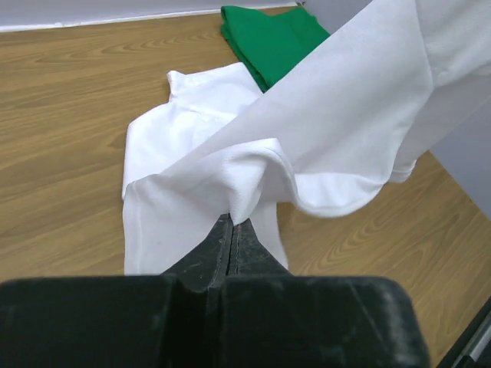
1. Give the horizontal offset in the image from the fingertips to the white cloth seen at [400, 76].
9.3 cm right, roughly.
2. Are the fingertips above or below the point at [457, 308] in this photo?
In the photo, the fingertips are above the point at [457, 308].
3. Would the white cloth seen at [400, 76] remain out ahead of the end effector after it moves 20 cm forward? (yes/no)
No
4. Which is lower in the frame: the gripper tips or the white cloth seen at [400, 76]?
The gripper tips are lower in the frame.
